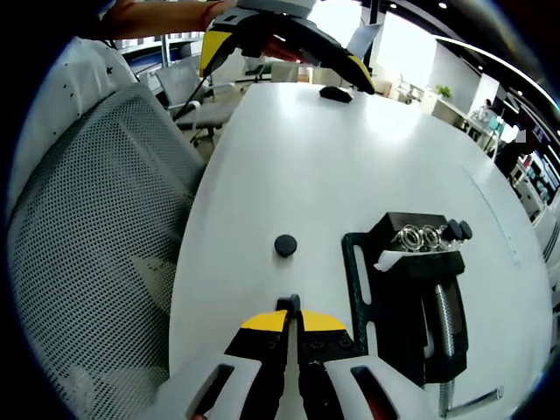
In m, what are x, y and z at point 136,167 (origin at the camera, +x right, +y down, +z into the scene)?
(-0.151, -0.056, 0.130)

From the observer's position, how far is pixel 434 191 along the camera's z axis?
0.763 ft

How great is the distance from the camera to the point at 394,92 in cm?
301.4

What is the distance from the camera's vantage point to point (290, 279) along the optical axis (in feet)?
0.490

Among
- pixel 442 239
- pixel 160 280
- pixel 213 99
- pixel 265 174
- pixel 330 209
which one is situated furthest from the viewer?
pixel 213 99

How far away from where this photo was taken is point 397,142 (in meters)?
0.313

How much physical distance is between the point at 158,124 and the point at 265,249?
192 millimetres

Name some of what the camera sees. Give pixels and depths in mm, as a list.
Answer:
- small dark pinched stopper (289, 304): 127 mm

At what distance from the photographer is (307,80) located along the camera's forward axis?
9.986 feet

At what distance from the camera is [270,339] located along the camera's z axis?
0.231 ft

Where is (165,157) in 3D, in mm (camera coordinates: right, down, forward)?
(-142, -76, 170)

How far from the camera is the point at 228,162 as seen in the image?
0.769 feet

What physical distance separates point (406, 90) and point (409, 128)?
13.719ft

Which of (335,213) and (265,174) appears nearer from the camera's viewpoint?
(335,213)

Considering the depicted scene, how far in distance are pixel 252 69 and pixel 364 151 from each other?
10.764 ft

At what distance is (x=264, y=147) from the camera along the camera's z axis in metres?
0.257

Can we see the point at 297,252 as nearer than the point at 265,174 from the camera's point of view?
Yes

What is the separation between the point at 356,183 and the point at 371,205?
0.037 meters
